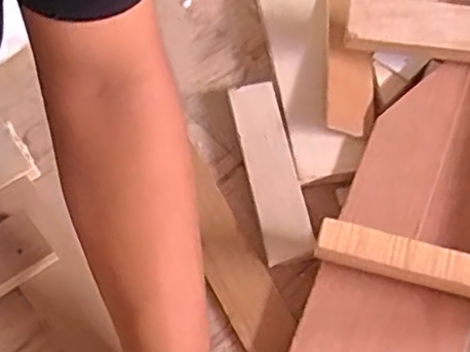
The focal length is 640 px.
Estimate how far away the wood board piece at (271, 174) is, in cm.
57.2
